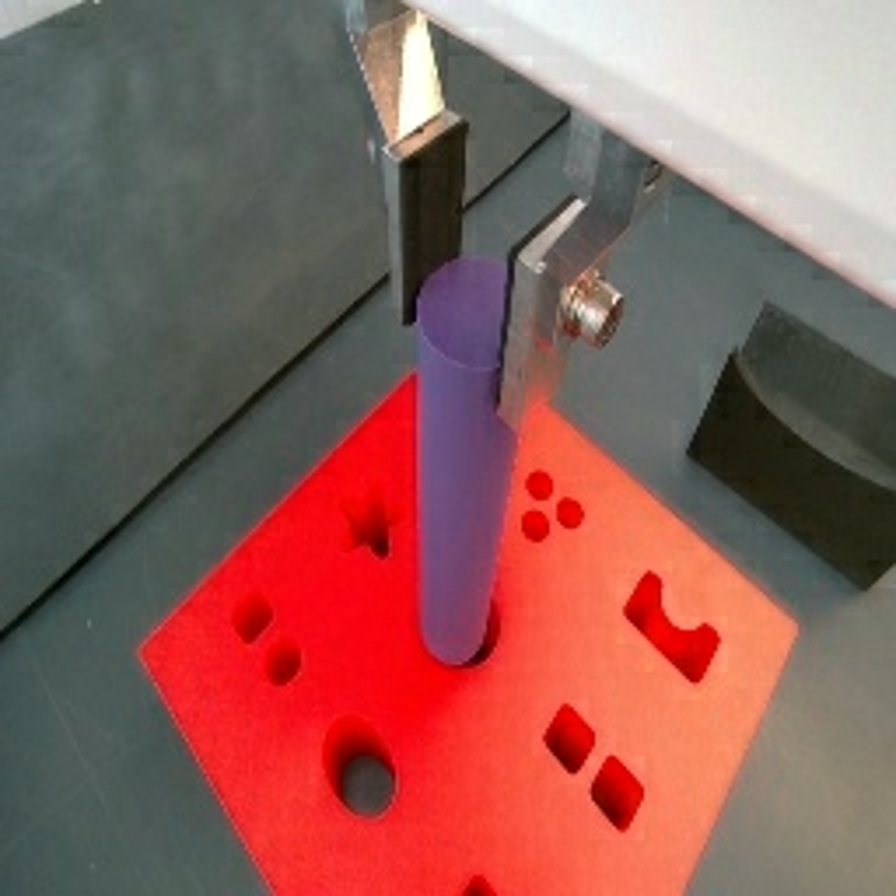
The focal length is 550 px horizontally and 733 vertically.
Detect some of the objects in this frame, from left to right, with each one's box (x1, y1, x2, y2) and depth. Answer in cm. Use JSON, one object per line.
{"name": "red board with holes", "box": [144, 382, 794, 896], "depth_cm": 25.3}
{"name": "black curved block", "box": [690, 304, 896, 588], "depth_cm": 39.1}

